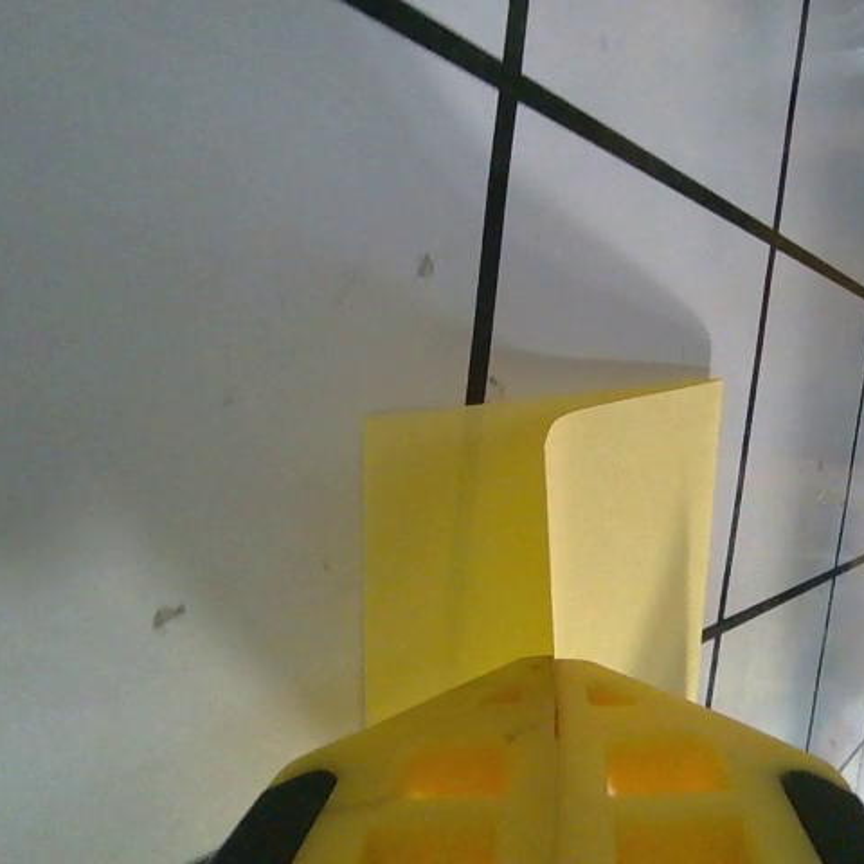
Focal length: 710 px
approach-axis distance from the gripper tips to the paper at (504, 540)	1.9 centimetres
